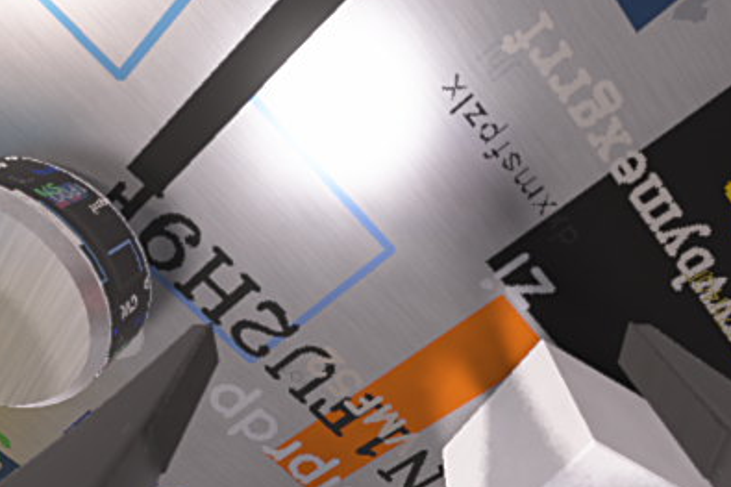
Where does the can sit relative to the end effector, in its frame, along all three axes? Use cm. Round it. left by 13, up by 0, forward by 3
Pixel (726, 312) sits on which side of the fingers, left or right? right
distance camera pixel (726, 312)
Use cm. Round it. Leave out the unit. 17
